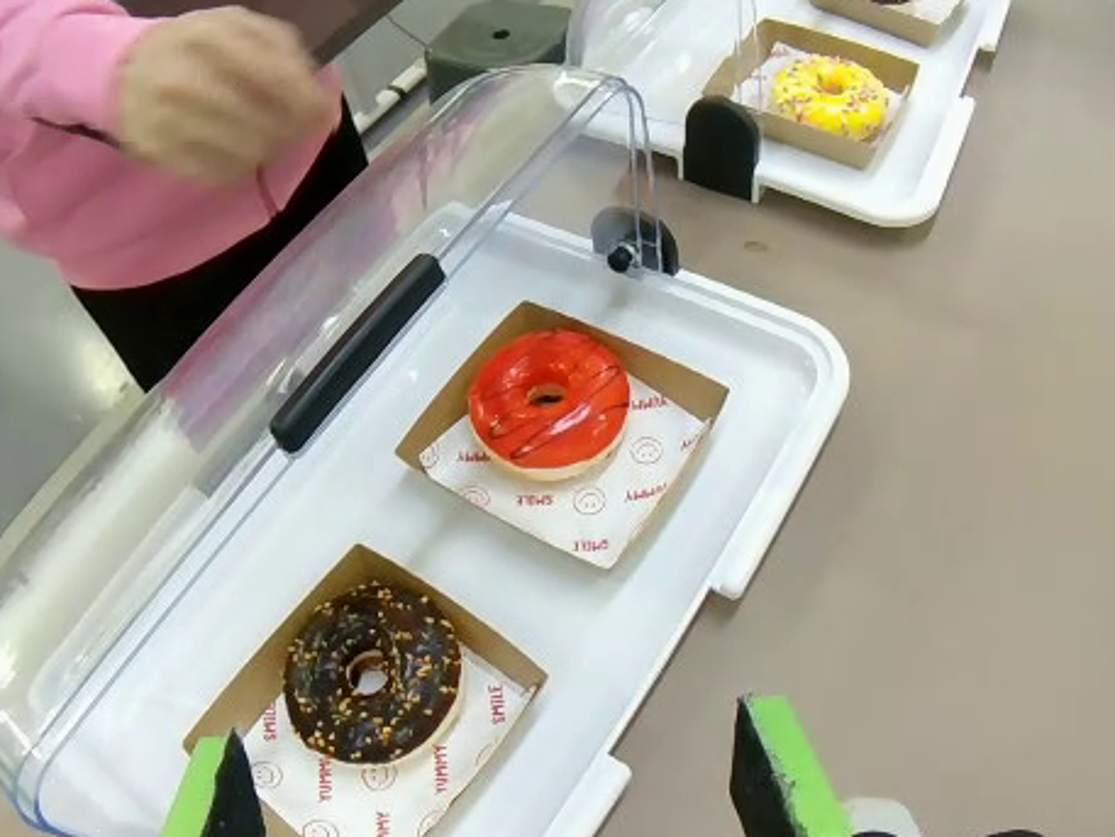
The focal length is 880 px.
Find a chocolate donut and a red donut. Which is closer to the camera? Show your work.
Chocolate donut: at (376, 630), depth ≈ 43.0 cm
Red donut: at (550, 398), depth ≈ 49.4 cm
Depths: 43.0 < 49.4
Closer: chocolate donut
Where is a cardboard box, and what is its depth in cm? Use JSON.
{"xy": [896, 74], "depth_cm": 61.0}
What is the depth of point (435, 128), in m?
0.414
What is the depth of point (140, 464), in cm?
33.5
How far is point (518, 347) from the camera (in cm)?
50.9
